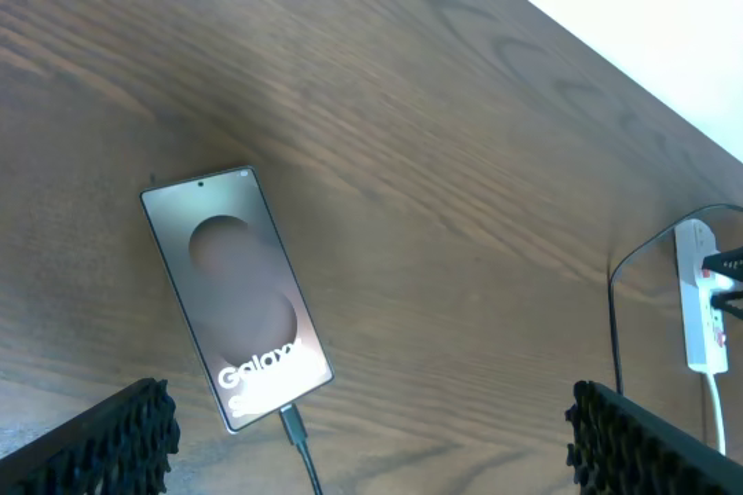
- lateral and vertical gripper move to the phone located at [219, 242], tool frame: Left by 107 mm; down by 53 mm.
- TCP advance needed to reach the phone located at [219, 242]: 193 mm.
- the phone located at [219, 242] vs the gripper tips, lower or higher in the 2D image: Higher.
